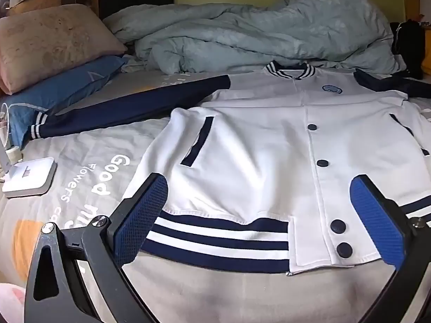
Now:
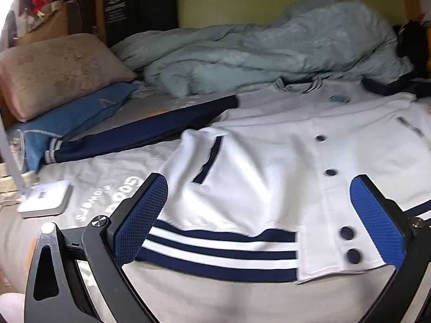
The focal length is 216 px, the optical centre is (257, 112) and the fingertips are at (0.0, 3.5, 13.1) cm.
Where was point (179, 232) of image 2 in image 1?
[168, 217]
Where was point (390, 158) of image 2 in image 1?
[383, 154]
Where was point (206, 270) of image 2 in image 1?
[197, 258]
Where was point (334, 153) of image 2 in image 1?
[327, 144]
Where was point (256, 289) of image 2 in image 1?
[247, 280]
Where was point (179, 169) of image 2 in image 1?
[168, 149]
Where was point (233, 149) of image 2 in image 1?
[223, 131]
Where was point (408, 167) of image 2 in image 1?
[400, 166]
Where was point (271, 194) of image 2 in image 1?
[263, 181]
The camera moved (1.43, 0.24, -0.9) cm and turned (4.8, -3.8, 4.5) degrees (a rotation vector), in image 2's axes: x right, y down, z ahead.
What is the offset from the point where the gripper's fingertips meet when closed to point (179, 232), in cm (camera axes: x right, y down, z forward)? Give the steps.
Match in image 1: (168, 217)
Lens distortion: too large to triangulate
Depth ≈ 21.2 cm
Right of the camera ≈ -9.1 cm
Down from the camera ≈ 14.1 cm
From the fingertips = (right, down, depth) - fingertips = (-9.1, 14.1, 21.2) - (0.0, 3.5, 13.1) = (-9.1, 10.6, 8.1) cm
Between the fingers? no
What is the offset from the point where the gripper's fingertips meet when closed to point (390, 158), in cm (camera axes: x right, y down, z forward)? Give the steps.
Match in image 1: (383, 154)
Lens distortion: too large to triangulate
Depth ≈ 28.2 cm
Right of the camera ≈ 20.7 cm
Down from the camera ≈ 7.0 cm
From the fingertips = (right, down, depth) - fingertips = (20.7, 7.0, 28.2) - (0.0, 3.5, 13.1) = (20.7, 3.5, 15.1) cm
Between the fingers? no
